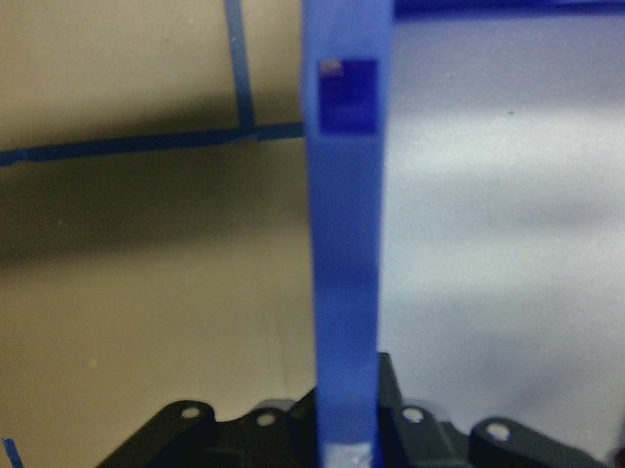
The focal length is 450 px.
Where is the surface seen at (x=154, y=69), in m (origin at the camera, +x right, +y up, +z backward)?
(-0.095, 0.097, -0.265)

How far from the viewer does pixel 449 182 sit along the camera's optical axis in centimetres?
27.9

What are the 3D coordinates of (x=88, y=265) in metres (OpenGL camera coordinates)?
(-0.155, -0.021, -0.306)

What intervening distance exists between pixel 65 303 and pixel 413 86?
0.27m

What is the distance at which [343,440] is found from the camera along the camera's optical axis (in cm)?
11.1

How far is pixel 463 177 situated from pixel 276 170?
0.12m

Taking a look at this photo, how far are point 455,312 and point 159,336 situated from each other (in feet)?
0.69

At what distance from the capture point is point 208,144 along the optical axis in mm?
279

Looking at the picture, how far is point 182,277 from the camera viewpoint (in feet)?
1.01

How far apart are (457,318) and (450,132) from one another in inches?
5.03

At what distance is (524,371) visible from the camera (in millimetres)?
326

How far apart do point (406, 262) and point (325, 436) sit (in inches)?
7.79

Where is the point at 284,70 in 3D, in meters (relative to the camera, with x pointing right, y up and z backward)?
(-0.019, 0.096, -0.263)

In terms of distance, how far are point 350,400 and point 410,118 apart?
19.7cm

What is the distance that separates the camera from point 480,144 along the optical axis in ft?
0.89

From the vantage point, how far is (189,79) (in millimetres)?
267

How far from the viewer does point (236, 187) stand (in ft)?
0.94

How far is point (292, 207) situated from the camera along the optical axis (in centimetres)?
29.3
